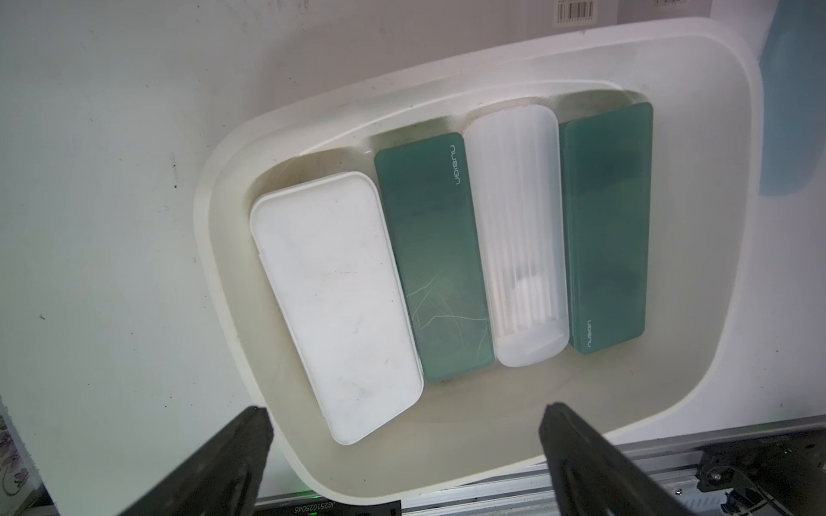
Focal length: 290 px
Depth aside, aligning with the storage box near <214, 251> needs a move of 11 cm to the left and 2 cm up.
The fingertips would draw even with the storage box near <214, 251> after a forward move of 9 cm.
